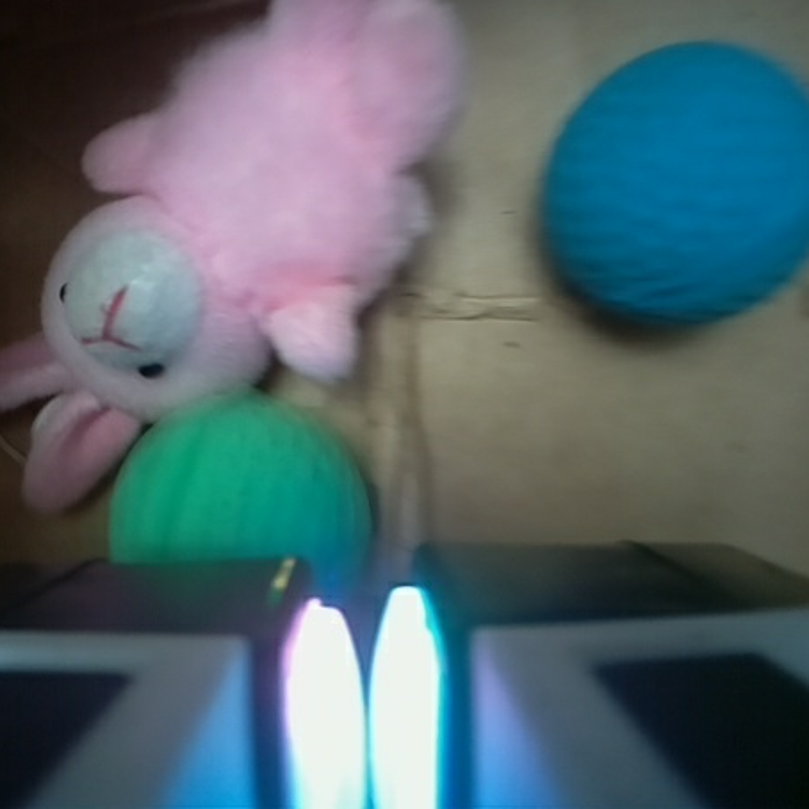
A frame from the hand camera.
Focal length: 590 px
**If I push the pink plush from its right side, will it move toward the centre or away from the centre of the photo?**
away from the centre

**If someone pokes the right side of the pink plush from the camera's perspective, does it slide farther or closer with respect to the blue-teal ball at (690,184)?**
farther

**Scanning this photo from bottom to top, which of the pink plush or the green ball at (239,478) do you reach last?**
the pink plush

**If someone pokes the left side of the green ball at (239,478) from the camera's perspective, does it slide farther or closer with respect to the blue-teal ball at (690,184)?**
closer

**A scan reads the image's pixels row by row starting from the bottom. Which does it reach first, the green ball at (239,478) or the pink plush?**
the green ball

**Hooking the green ball at (239,478) and towing it leftward across the picture would take it which way, toward the centre or away from the centre?**
away from the centre

